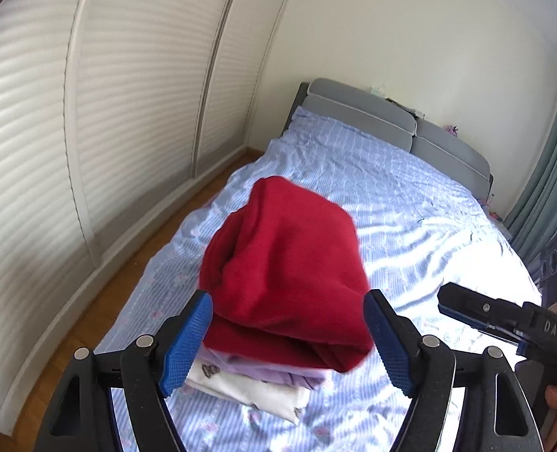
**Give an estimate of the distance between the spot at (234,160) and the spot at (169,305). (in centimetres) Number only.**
189.1

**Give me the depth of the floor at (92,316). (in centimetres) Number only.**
71.5

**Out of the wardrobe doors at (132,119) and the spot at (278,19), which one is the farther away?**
spot at (278,19)

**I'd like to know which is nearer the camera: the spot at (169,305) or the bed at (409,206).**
spot at (169,305)

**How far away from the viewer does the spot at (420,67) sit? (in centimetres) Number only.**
151.1

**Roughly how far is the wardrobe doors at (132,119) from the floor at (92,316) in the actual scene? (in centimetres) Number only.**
81.3

